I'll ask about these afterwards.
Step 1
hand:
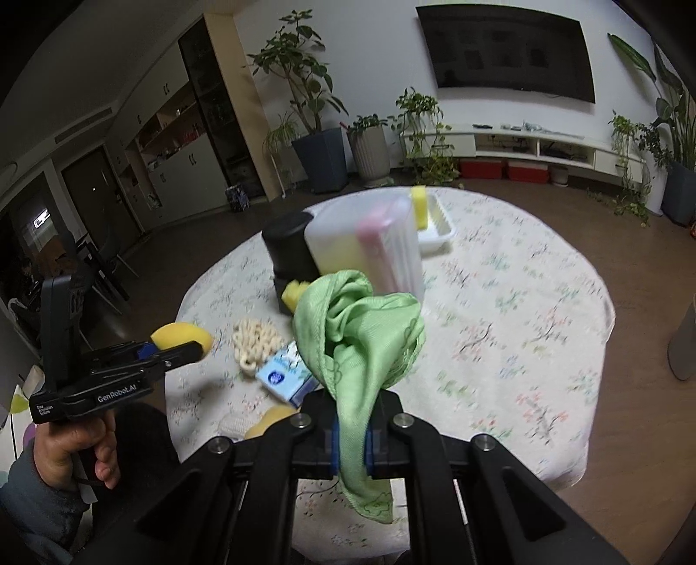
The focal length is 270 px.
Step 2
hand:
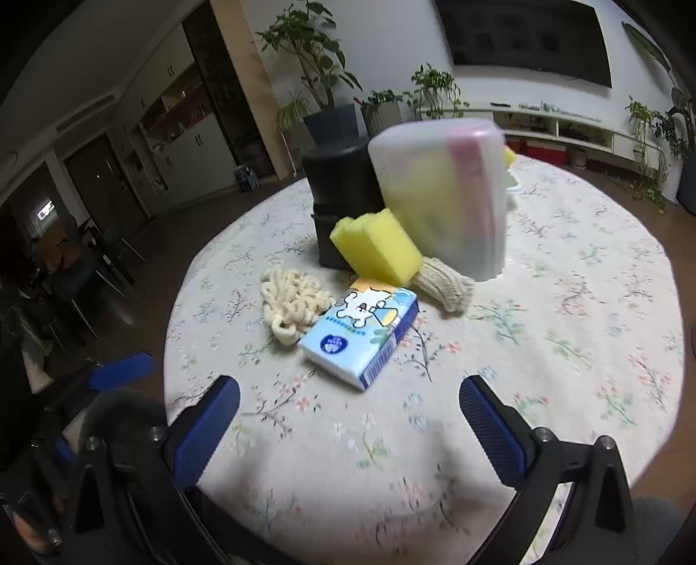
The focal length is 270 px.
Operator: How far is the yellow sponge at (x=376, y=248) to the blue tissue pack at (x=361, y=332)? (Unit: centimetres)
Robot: I get 5.9cm.
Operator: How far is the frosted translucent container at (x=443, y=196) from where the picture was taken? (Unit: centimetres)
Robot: Approximately 17.3cm.
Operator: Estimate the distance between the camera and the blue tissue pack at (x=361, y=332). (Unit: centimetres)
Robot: Maybe 17.1cm.
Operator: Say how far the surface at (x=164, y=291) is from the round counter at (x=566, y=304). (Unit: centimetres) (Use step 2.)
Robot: I get 196.1cm.
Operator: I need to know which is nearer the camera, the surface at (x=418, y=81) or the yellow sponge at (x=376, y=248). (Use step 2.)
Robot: The yellow sponge at (x=376, y=248) is closest.
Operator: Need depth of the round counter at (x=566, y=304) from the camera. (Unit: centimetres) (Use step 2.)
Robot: It's roughly 16.4cm from the lens.
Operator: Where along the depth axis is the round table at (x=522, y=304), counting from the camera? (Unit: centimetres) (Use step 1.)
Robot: Maybe 26.5cm.
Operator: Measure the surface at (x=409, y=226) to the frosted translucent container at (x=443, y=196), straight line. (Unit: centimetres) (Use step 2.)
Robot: Just about 4.2cm.
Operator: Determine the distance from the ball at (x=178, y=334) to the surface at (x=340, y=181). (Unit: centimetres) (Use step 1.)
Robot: I'd say 214.2cm.
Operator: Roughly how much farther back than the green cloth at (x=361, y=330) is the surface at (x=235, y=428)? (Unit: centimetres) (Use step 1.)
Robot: Just about 12.7cm.
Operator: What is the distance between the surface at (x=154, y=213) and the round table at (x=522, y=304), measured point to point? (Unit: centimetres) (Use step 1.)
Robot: Looks like 483.0cm.
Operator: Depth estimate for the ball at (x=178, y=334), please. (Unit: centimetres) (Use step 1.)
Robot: About 20.7cm.
